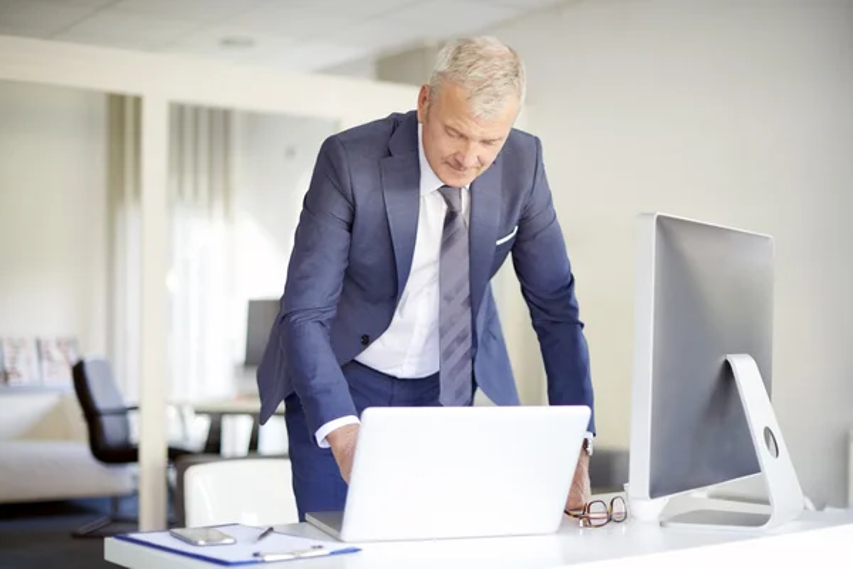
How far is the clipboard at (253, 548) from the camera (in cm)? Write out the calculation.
Opposite edges: (140, 545), (353, 545)
True span across the view ≈ 30.8 cm
Span in pixels = 353 - 140 = 213 px
Focal length ≈ 1770 px
Distance from the camera = focal length × true span / span in pixels = 1770 × 30.8 / 213 = 255.9 cm
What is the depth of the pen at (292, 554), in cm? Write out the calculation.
Opposite edges: (255, 557), (329, 549)
True span across the view ≈ 10.6 cm
Span in pixels = √((329 - 255)² + (557 - 549)²) = 74 px
Distance from the camera = focal length × true span / span in pixels = 1770 × 10.6 / 74 = 253.5 cm
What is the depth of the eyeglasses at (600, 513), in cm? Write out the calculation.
Opposite edges: (565, 514), (626, 501)
True span across the view ≈ 10.3 cm
Span in pixels = √((626 - 565)² + (514 - 501)²) = 62 px
Distance from the camera = focal length × true span / span in pixels = 1770 × 10.3 / 62 = 294.0 cm
